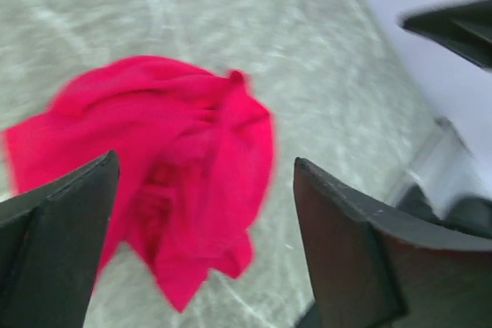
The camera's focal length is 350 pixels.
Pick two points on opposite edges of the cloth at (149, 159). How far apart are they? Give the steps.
True size ≈ 26.4 cm
Edge pixels: (86, 74), (236, 277)
Size in pixels = √((236 − 86)² + (277 − 74)²) = 252 px
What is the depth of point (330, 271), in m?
0.101
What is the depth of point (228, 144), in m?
0.353
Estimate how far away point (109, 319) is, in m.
0.325
